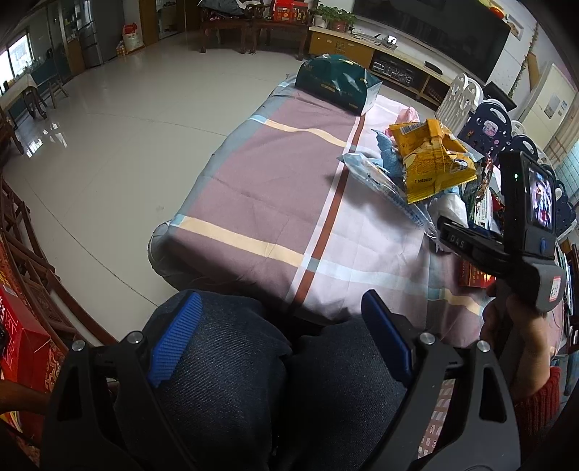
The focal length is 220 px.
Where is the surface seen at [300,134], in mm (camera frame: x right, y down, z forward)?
(30, -146, 310)

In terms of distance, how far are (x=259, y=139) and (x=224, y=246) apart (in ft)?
0.554

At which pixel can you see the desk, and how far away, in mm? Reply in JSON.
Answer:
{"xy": [275, 188], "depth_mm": 255}

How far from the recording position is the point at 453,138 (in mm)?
207

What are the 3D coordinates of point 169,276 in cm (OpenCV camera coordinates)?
(-14.8, 5.9, 27.0)

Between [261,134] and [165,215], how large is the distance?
2.088ft

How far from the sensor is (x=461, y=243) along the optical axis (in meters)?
0.143

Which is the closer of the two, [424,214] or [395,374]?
[395,374]

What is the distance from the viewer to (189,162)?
926 mm

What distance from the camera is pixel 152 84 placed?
4.512 feet

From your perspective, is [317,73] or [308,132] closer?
[308,132]

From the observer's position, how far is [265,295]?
20.9 cm

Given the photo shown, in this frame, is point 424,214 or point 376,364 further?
point 424,214

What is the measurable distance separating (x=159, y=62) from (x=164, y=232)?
2750mm

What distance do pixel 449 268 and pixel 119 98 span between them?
2278 millimetres

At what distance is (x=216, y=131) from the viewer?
3.457ft

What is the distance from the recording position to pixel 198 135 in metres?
1.025

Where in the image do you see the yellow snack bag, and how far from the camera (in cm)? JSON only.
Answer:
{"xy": [429, 159], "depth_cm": 19.7}

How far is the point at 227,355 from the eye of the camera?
12.4 centimetres
